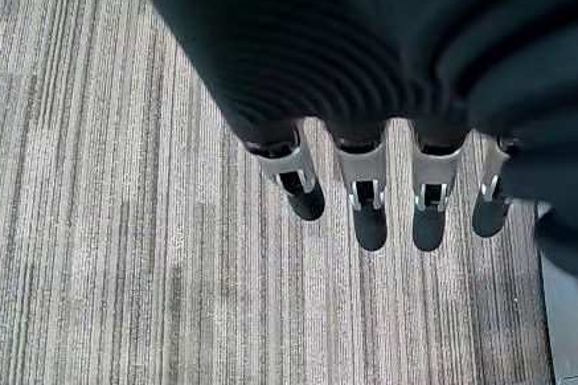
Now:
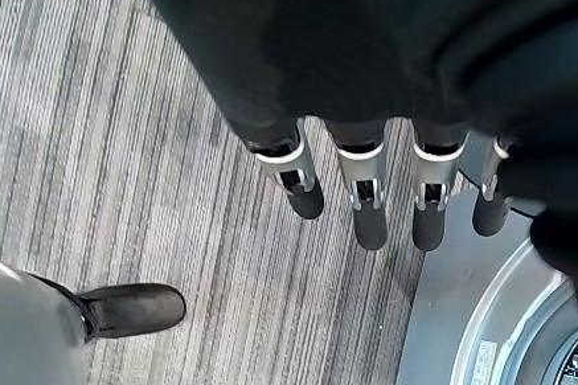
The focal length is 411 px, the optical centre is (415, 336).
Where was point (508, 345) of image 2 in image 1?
out of view
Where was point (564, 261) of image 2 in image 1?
on the gripper
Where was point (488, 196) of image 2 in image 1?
on the gripper
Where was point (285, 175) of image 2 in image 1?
on the gripper
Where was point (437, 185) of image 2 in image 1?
on the gripper
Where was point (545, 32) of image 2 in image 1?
on the gripper
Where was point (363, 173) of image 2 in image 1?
on the gripper
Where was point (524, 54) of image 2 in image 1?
on the gripper
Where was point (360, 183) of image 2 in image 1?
on the gripper
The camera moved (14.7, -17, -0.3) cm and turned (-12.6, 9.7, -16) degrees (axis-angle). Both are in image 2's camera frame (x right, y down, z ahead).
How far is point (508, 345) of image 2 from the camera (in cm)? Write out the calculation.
Same point in image 1: out of view, so can't triangulate
Depth by eye: about 48.1 cm
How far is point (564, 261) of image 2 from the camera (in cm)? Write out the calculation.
Same point in image 1: it moves with the camera, so can't triangulate
Depth by eye: about 6.6 cm
